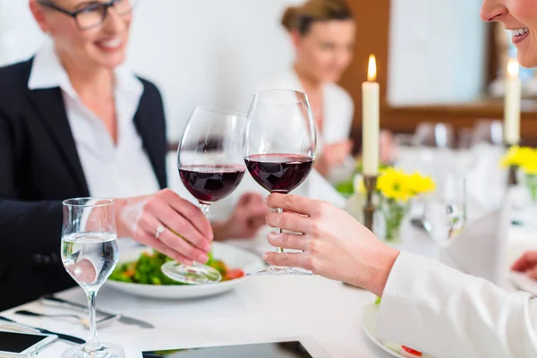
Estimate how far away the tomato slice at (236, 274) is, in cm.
128.5
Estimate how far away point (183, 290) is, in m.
1.147
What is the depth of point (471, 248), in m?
1.171
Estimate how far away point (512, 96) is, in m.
2.268
